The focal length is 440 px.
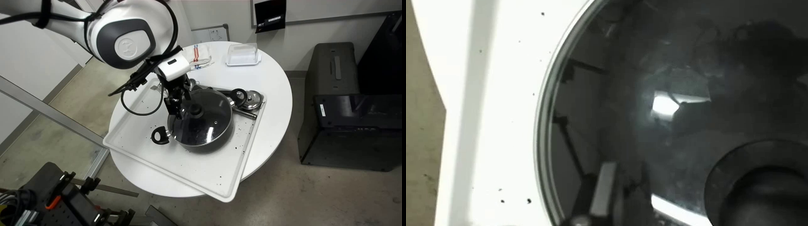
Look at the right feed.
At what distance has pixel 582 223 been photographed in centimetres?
11.4

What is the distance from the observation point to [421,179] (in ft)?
5.663

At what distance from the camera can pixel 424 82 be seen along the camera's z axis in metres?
1.604

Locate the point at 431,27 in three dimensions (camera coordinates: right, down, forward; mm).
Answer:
(-149, -73, 401)

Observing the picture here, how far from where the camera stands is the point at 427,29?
1.325 ft

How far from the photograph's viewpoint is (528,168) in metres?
0.411

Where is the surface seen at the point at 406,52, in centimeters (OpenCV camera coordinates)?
(-67.1, -20.3, 159.1)

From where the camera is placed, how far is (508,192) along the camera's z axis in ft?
1.397

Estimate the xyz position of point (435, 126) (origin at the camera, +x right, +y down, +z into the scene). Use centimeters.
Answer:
(-60.0, 4.9, 164.1)

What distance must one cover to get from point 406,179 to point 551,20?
62.45 inches

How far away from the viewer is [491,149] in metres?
0.415

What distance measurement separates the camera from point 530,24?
1.205 ft

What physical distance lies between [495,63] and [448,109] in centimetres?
5.9

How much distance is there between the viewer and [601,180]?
141mm

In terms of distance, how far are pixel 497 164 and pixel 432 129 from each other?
133.3cm
